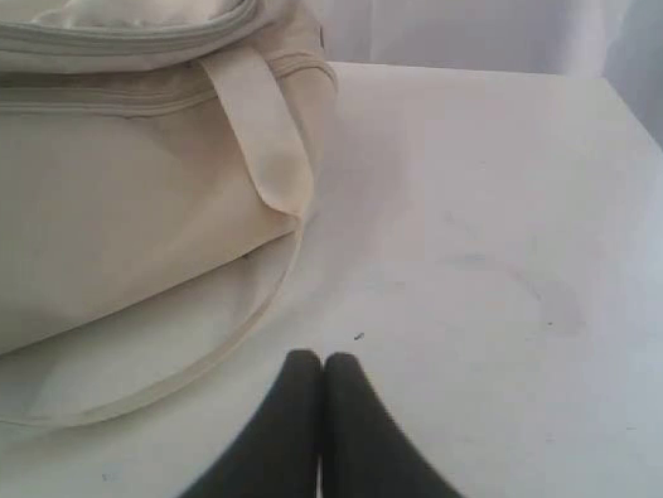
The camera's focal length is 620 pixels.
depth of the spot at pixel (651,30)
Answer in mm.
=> 709
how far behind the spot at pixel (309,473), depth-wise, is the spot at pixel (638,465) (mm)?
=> 212
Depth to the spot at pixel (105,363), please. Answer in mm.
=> 333
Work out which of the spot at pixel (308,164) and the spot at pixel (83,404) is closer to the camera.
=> spot at pixel (83,404)
